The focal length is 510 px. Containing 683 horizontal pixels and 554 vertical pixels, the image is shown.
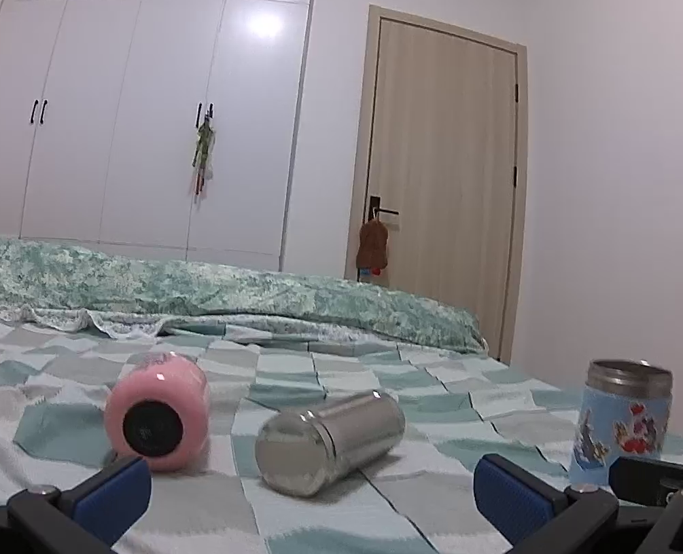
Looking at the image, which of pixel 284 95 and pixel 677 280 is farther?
pixel 284 95

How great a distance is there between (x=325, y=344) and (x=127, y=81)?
185.7 cm

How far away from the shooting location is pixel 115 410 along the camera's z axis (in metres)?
0.332

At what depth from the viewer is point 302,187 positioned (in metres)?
2.331

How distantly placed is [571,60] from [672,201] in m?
1.033

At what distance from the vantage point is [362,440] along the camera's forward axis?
1.227ft

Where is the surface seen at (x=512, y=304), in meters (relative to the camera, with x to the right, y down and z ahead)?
(0.883, 0.128, 2.531)

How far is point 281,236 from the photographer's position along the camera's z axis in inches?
91.08

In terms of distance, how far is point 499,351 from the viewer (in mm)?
2514

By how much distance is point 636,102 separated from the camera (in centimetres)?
175.2

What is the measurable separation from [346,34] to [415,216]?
996mm

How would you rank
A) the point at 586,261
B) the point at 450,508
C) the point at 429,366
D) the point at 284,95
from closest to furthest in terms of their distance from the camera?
the point at 450,508 → the point at 429,366 → the point at 586,261 → the point at 284,95

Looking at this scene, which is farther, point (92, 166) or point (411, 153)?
point (411, 153)

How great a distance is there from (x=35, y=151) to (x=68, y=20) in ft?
2.399

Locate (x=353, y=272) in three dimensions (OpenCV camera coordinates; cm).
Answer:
(5.4, -2.1, 237.3)

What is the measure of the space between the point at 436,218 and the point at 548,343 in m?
0.808

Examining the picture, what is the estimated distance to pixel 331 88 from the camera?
2363mm

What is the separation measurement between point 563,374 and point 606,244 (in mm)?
615

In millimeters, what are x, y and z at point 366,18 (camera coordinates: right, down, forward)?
(142, -1348, 2399)

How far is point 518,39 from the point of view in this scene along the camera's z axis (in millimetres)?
2567

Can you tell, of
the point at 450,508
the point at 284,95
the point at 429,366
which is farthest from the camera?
the point at 284,95

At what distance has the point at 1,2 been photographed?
6.625 feet

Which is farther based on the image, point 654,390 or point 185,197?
point 185,197
